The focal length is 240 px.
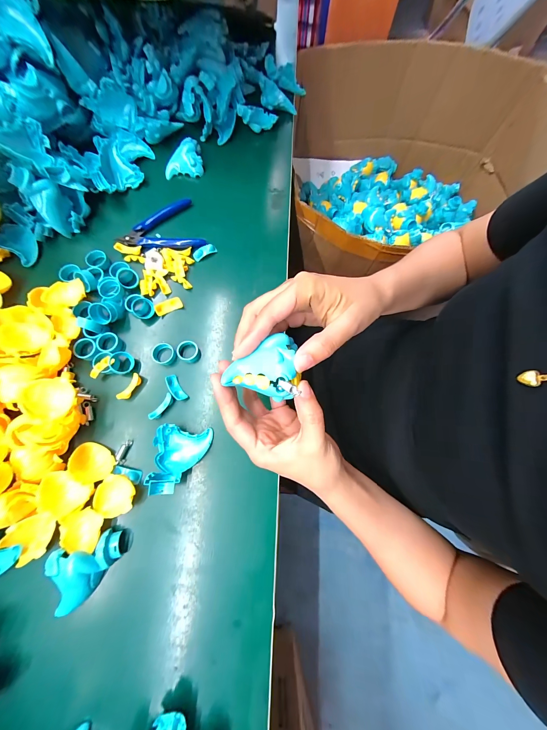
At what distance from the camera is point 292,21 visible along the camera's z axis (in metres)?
0.59

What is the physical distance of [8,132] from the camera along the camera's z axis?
27.8cm

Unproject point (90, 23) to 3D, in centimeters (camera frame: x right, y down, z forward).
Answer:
(-24.8, -46.3, 33.1)

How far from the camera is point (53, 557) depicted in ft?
0.75

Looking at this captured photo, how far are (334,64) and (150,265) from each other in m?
0.63

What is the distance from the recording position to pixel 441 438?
222 mm

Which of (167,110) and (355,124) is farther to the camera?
(355,124)

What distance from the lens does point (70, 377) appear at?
284 mm

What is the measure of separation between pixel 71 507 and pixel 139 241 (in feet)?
1.07

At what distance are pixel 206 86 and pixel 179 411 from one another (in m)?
0.48

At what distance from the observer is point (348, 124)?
654mm

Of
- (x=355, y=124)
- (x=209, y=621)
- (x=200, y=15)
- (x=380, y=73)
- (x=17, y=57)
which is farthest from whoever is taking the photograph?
(x=355, y=124)

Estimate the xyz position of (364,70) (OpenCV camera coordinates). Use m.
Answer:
(0.205, -0.666, 0.552)

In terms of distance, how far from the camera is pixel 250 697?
0.735 ft

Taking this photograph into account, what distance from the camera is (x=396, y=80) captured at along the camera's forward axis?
578mm

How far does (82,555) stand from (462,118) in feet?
3.81

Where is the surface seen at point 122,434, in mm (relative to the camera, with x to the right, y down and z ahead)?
(-175, 80, 282)

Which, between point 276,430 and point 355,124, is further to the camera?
point 355,124

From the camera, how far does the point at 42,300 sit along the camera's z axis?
295 mm

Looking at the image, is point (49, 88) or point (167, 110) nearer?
point (49, 88)

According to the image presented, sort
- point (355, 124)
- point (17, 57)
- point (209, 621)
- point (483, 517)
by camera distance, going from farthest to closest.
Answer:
point (355, 124)
point (17, 57)
point (209, 621)
point (483, 517)

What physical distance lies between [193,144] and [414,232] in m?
0.45

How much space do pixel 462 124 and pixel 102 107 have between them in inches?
34.11
